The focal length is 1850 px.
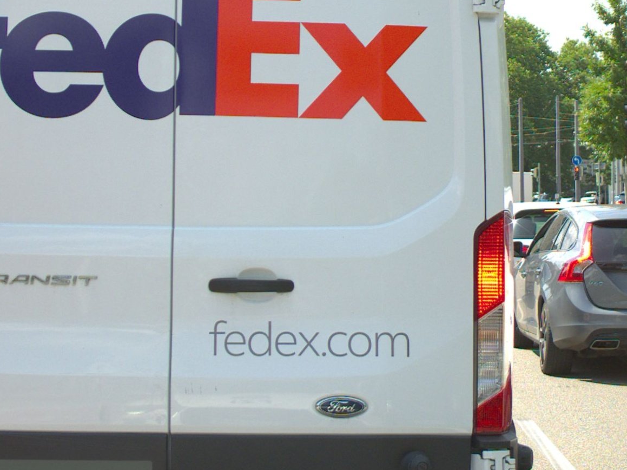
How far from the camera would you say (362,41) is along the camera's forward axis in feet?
17.2

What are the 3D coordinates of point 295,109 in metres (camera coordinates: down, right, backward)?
(-0.35, -0.05, -5.22)

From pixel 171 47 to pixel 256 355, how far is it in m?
0.89

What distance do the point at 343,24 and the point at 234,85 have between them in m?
0.35

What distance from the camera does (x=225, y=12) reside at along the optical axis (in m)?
5.22

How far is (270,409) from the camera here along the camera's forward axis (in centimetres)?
513

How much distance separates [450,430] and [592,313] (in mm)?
10109

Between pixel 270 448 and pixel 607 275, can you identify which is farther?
pixel 607 275

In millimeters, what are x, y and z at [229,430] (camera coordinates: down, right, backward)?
(536, -234, -5135)

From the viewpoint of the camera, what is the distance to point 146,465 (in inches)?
202

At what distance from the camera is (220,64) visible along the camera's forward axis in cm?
519

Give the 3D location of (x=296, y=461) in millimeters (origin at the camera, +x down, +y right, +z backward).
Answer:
(620, -48, -5106)

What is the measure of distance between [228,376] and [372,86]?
2.96ft

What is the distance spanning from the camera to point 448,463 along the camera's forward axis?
202 inches

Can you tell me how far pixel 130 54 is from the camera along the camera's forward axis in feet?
17.1

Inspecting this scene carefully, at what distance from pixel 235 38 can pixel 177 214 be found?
1.70 feet

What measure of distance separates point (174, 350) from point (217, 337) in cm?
12

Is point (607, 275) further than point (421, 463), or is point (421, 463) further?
point (607, 275)

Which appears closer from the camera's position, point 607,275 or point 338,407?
point 338,407

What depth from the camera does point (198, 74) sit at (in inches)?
205

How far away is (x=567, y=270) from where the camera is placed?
15.4 meters
